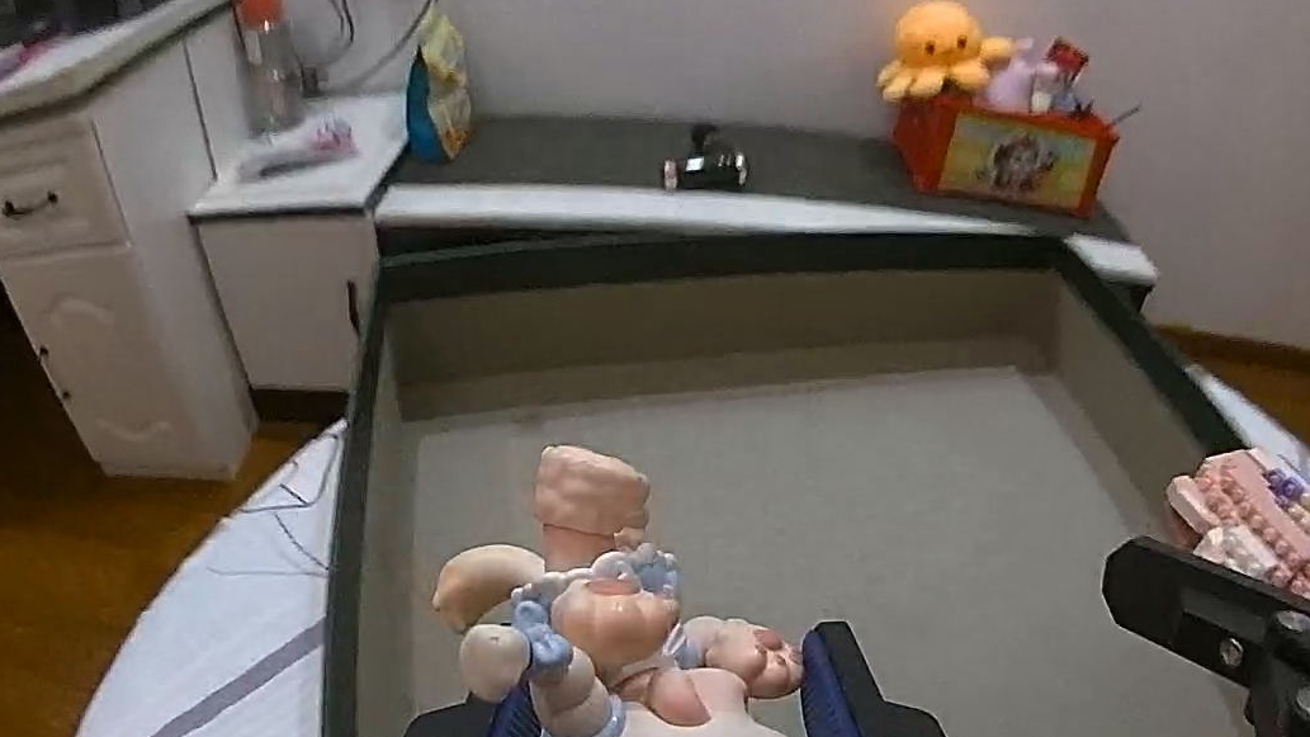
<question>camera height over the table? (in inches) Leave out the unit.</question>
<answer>7.7</answer>
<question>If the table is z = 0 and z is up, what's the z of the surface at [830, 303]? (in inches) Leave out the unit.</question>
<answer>1.1</answer>
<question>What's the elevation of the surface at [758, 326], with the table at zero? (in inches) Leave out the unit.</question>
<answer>0.8</answer>
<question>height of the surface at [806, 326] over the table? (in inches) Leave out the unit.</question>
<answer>0.7</answer>
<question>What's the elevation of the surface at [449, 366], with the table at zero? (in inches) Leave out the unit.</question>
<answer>0.6</answer>
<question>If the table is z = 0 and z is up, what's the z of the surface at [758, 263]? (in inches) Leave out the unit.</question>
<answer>1.8</answer>
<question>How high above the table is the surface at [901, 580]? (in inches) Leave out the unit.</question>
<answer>0.0</answer>
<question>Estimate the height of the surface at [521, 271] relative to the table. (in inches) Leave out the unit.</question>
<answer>1.9</answer>
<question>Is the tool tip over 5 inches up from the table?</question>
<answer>No.</answer>
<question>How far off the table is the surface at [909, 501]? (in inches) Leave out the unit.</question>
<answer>0.0</answer>
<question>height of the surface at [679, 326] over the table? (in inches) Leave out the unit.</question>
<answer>0.9</answer>
